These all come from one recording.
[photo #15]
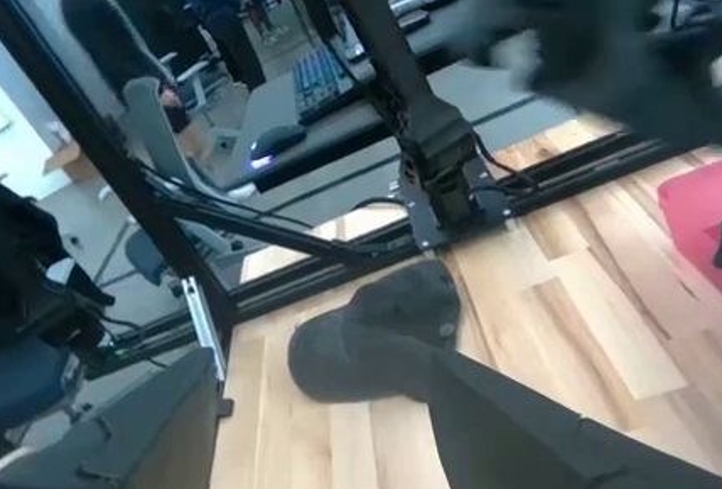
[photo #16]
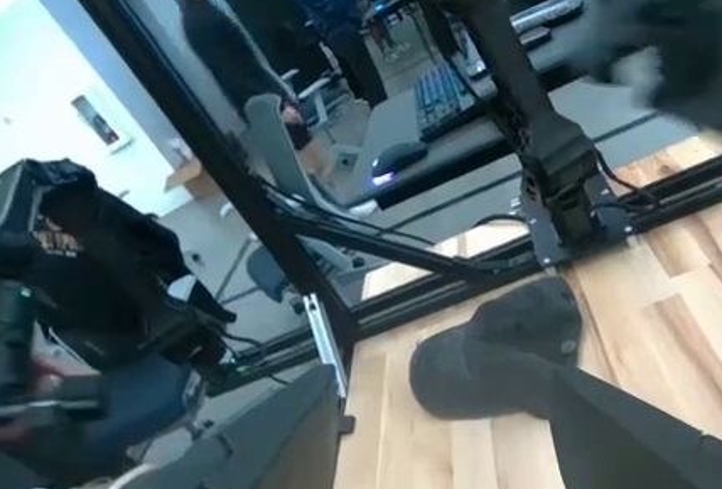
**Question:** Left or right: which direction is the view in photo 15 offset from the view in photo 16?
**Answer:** right

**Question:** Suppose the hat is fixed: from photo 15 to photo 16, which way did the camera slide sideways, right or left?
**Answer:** left

